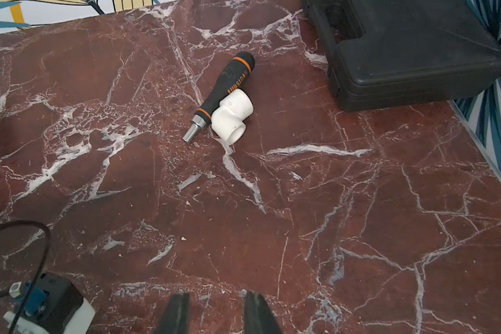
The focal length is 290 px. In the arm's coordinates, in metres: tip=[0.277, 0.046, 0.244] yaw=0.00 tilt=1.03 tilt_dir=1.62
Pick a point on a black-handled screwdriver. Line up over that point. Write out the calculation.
Black-handled screwdriver: pixel (237, 71)
Spot straight below the gripper: (236, 330)
Offset right in the image: about 0.013 m
Offset up in the image: about 0.289 m
Image right, in the arm's axes = (cos(yaw), sin(yaw)) = (cos(0.00), sin(0.00)) = (1.000, 0.000)
Image up, in the arm's axes = (-sin(yaw), cos(yaw)) = (0.000, 1.000)
Move = offset right * image right + offset up * image up = 0.013 * (1.000, 0.000) + 0.289 * (0.000, 1.000) = (0.013, 0.289) m
Target = tip + move = (0.277, 0.046) + (0.013, 0.289) = (0.290, 0.335) m
Length of the move = sqrt(0.013^2 + 0.289^2) = 0.289 m
Lined up before the move (within 0.02 m)? 0.289 >= 0.02, so no
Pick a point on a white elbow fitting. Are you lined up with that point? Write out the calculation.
White elbow fitting: pixel (235, 110)
Spot straight below the gripper: (236, 330)
Offset right in the image: about 0.007 m
Offset up in the image: about 0.228 m
Image right, in the arm's axes = (cos(yaw), sin(yaw)) = (cos(0.00), sin(0.00)) = (1.000, 0.000)
Image up, in the arm's axes = (-sin(yaw), cos(yaw)) = (0.000, 1.000)
Move = offset right * image right + offset up * image up = 0.007 * (1.000, 0.000) + 0.228 * (0.000, 1.000) = (0.007, 0.228) m
Target = tip + move = (0.277, 0.046) + (0.007, 0.228) = (0.284, 0.274) m
Length of the move = sqrt(0.007^2 + 0.228^2) = 0.228 m
Lined up (within 0.02 m)? 0.228 >= 0.02, so no
